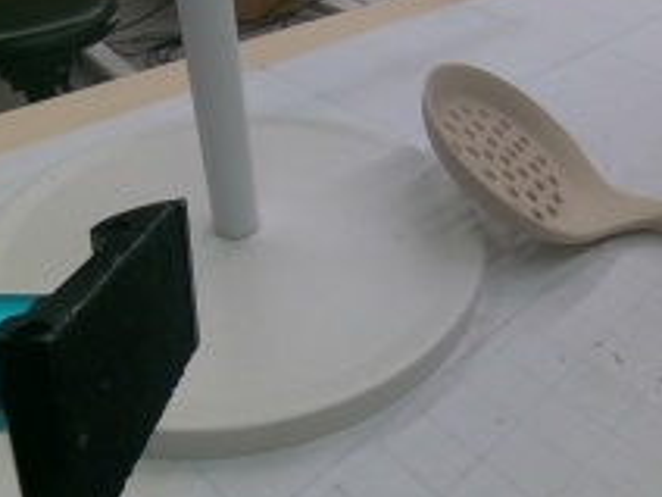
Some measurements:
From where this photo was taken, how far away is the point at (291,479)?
Approximately 20.9 centimeters
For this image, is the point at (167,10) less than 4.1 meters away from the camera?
Yep
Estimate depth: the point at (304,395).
Approximately 22.0 centimeters
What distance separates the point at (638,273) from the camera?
Approximately 28.2 centimeters
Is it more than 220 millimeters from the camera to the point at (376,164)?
Yep
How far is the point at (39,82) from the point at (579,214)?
Approximately 102.1 centimeters
